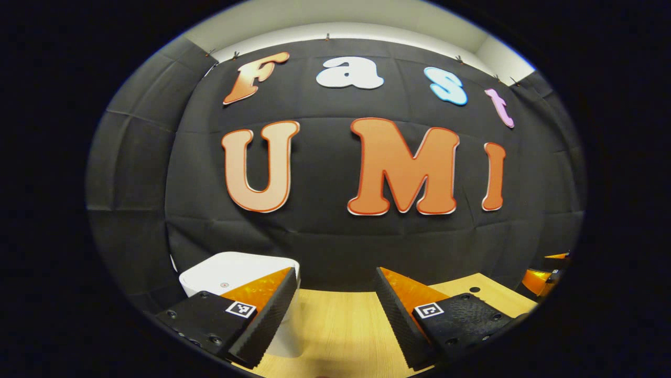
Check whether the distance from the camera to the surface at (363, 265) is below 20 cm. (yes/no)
no

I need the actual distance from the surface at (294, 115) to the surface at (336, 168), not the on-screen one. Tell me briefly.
I'd say 26.4 cm.

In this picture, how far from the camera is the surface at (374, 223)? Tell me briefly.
48.8 cm, roughly.

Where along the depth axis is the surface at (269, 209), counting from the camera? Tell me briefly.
Looks like 52.2 cm.

